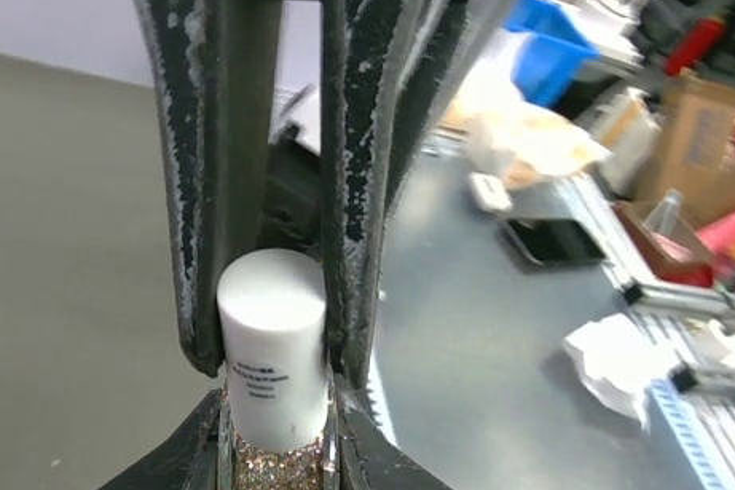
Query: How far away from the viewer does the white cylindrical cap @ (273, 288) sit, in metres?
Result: The depth is 0.085 metres.
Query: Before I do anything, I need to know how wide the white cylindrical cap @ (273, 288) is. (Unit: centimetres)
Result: roughly 1.4 centimetres
